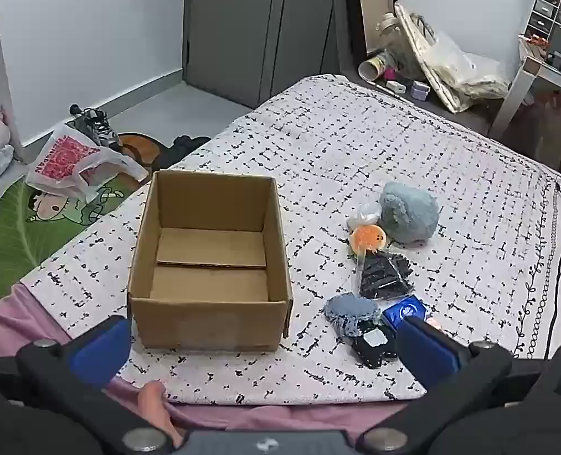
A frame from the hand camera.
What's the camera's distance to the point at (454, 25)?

Approximately 115 centimetres.

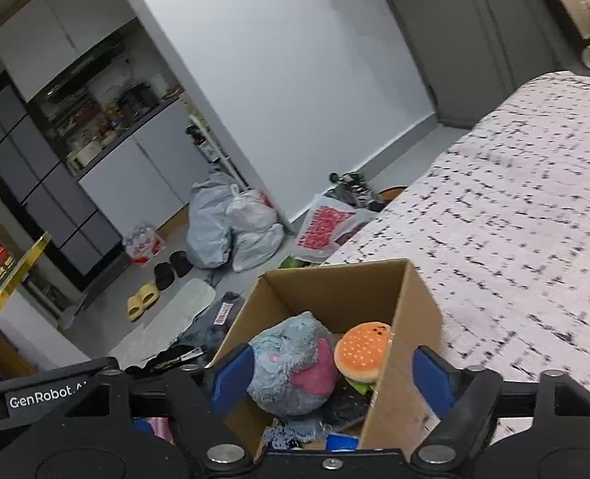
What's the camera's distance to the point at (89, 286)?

Approximately 261 centimetres.

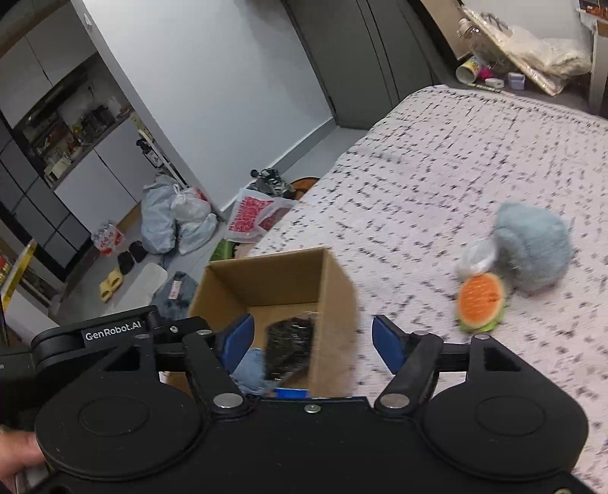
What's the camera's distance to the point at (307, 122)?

Approximately 150 centimetres.

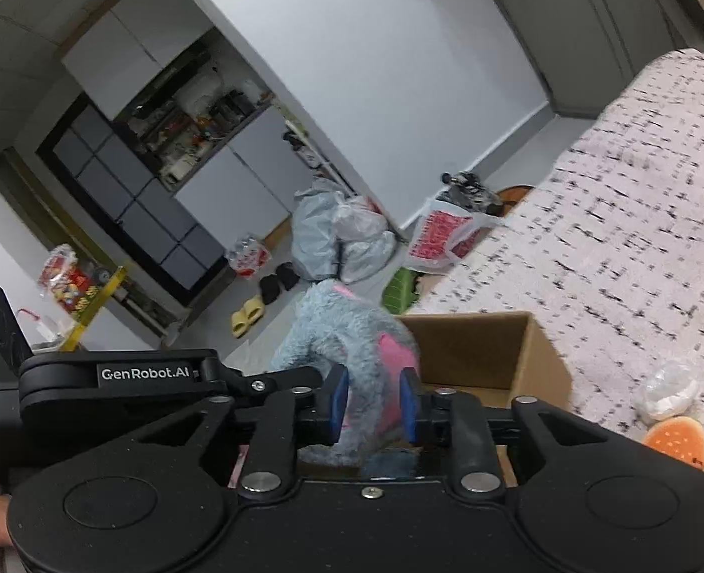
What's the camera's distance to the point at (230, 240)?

Approximately 237 centimetres.

